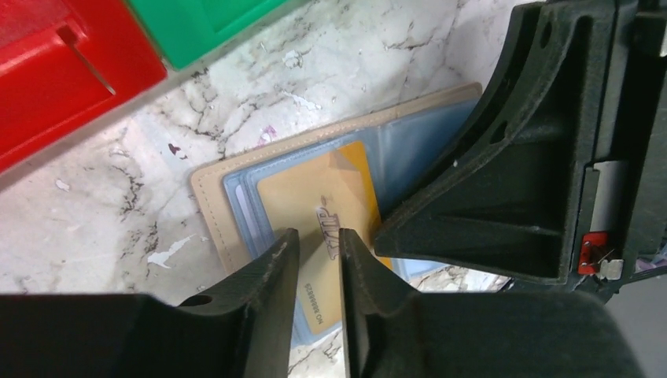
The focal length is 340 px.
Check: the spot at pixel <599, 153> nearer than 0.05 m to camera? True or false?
false
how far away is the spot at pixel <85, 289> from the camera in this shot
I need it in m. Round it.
0.13 m.
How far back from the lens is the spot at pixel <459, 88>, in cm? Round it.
Depth: 19 cm.
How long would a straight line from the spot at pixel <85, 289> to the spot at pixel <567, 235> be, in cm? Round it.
roughly 18 cm
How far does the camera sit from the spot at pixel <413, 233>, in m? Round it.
It's 0.16 m away.
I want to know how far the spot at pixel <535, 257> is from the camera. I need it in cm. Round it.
It's roughly 14 cm from the lens.
